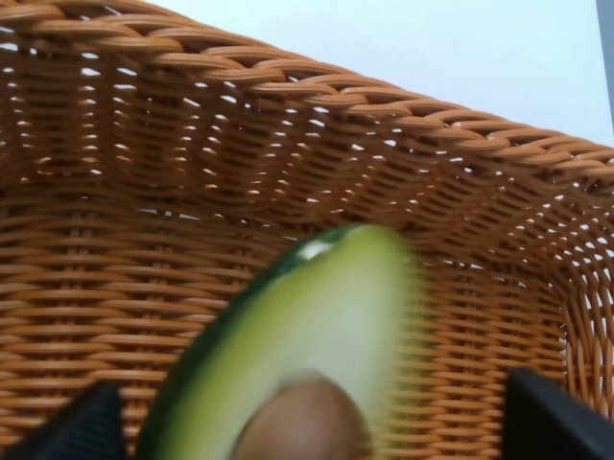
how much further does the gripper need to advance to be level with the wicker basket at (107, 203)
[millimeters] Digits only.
81
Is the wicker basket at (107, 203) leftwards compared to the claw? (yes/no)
Yes
